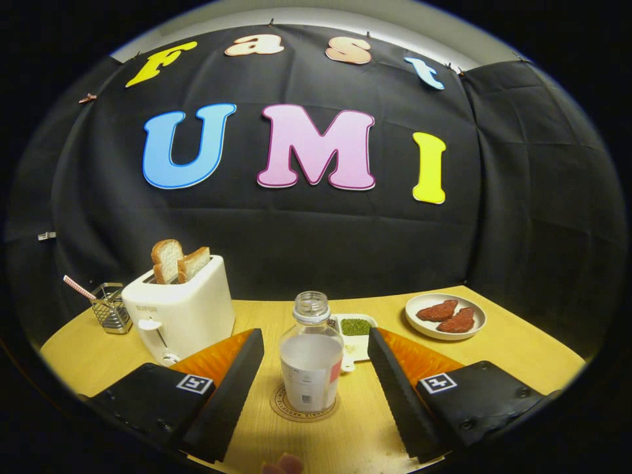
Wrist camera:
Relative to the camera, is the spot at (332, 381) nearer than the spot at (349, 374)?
Yes
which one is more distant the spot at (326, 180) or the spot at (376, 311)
The spot at (326, 180)
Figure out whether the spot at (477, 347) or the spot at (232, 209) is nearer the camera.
The spot at (477, 347)
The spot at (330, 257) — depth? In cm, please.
60.6 centimeters
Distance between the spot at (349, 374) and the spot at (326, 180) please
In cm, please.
52.1 centimeters
